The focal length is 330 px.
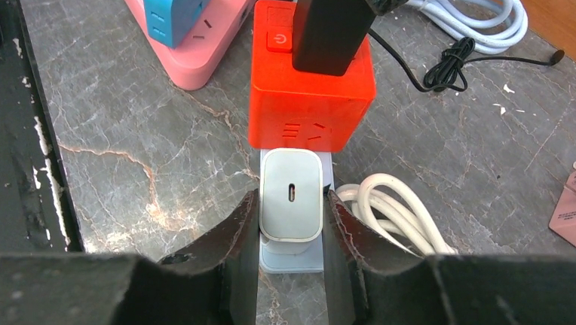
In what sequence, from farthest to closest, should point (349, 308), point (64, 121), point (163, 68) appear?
point (163, 68)
point (64, 121)
point (349, 308)

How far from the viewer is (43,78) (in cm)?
23.5

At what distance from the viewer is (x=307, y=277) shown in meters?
0.208

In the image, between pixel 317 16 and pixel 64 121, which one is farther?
pixel 64 121

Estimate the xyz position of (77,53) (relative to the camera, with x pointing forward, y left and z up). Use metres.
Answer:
(0.244, 0.157, 0.081)

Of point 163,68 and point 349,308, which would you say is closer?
point 349,308

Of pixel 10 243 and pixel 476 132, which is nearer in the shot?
pixel 10 243

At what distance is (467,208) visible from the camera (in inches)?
9.34

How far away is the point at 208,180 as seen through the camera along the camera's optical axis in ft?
0.729

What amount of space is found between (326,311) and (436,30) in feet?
0.859

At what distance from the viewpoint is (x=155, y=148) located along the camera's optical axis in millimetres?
226

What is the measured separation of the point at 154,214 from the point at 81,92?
107 mm

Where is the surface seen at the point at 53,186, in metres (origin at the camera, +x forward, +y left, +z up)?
(0.209, 0.149, -0.016)

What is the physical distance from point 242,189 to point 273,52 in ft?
0.339

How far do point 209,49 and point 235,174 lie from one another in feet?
0.289

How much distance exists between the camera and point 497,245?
230mm

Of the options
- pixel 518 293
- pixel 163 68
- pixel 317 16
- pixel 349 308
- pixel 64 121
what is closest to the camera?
pixel 518 293

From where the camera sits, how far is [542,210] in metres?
0.244

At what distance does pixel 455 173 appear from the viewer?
24.7 centimetres

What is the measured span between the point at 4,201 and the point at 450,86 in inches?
12.81

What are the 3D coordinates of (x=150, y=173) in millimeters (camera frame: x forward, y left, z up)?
(220, 92, -7)

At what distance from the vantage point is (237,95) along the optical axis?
248 millimetres

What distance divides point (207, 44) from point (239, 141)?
70mm
